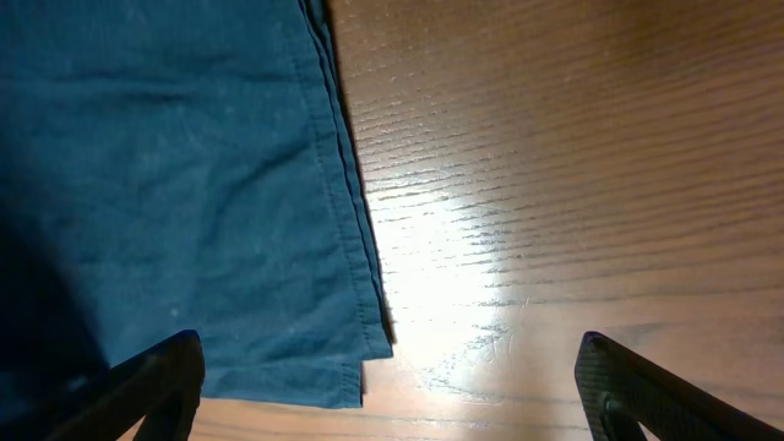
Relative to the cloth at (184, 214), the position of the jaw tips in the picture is lower.
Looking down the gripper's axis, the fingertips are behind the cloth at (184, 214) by 13.1cm.
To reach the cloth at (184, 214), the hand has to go left.
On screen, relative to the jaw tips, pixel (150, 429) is lower.
